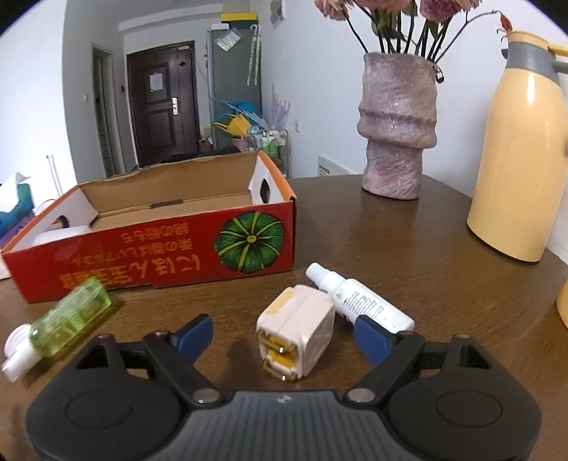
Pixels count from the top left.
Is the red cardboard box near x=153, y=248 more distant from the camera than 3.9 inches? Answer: yes
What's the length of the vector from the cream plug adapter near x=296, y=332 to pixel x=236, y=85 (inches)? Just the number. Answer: 116.9
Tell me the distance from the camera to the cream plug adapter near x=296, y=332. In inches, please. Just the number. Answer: 5.6
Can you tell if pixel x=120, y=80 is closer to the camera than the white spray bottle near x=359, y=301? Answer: no
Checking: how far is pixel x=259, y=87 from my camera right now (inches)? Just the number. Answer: 96.4
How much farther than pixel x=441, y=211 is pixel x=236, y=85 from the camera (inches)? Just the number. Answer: 78.9
